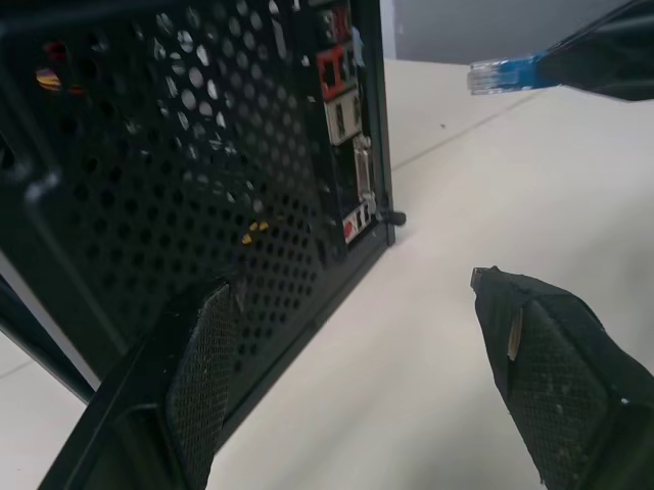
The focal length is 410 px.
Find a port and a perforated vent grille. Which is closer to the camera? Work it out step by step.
Port: at (343, 121), depth ~ 19.8 cm
Perforated vent grille: at (167, 109), depth ~ 11.8 cm
Comparison: 11.8 < 19.8
Answer: perforated vent grille
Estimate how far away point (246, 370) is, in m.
0.175
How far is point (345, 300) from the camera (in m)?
0.238
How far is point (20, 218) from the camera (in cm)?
9.4
